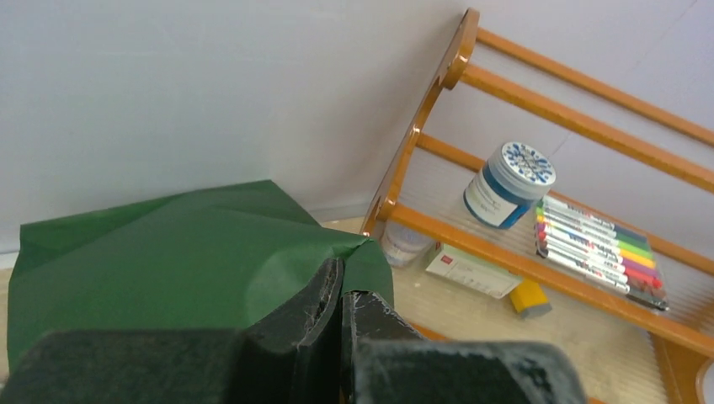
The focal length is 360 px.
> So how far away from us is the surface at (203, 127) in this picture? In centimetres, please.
34.1
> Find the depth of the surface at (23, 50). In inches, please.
9.4
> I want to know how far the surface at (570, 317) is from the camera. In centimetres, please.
53.5
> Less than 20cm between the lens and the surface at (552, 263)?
No.
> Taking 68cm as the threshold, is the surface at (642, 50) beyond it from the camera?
No.
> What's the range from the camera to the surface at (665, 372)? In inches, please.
20.2
